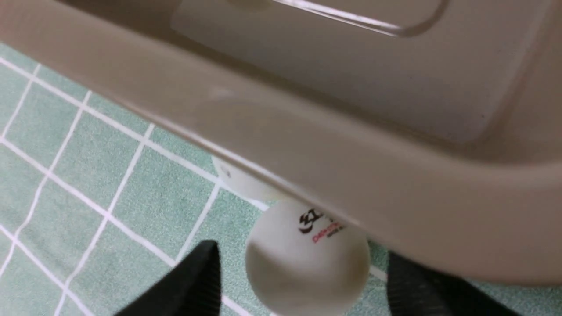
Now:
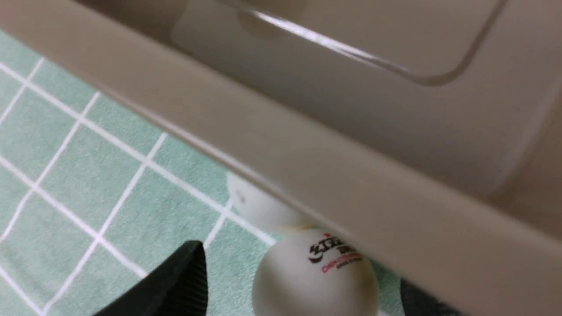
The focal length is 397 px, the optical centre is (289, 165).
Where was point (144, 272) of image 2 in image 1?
[150, 244]
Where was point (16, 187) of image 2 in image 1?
[32, 175]
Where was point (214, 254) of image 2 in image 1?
[211, 223]
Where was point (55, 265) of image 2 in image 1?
[73, 243]
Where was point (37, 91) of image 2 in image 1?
[42, 84]
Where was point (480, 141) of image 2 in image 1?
[461, 88]
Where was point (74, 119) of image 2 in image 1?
[77, 107]
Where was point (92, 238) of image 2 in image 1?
[102, 216]
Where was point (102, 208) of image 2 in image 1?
[109, 188]
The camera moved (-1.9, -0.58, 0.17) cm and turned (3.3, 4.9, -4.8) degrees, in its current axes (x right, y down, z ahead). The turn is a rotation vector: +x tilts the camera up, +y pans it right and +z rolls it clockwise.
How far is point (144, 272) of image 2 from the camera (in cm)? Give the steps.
In image 1: (150, 244)
Lens distortion: small
Without the rotation = (150, 244) rotated by (-3.3, -4.9, 4.8) degrees = (101, 257)
Shift in x = 101 − 144 = -43 px
Pixels from centre = 101 − 289 = -188 px
Depth = (focal length × move right − pixels from centre × move ahead) / shift = (397 × (-1.9) − (-188) × 0.17) / (-43) = (-754.3 − (-31.96)) / (-43) = -722.34 / (-43) = 16.8 cm
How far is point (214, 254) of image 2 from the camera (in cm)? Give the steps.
In image 1: (211, 223)
Lens distortion: small
Without the rotation = (211, 223) rotated by (-3.3, -4.9, 4.8) degrees = (168, 240)
Shift in x = 168 − 214 = -46 px
Pixels from centre = 168 − 289 = -121 px
Depth = (focal length × move right − pixels from centre × move ahead) / shift = (397 × (-1.9) − (-121) × 0.17) / (-46) = (-754.3 − (-20.57)) / (-46) = -733.73 / (-46) = 16.0 cm
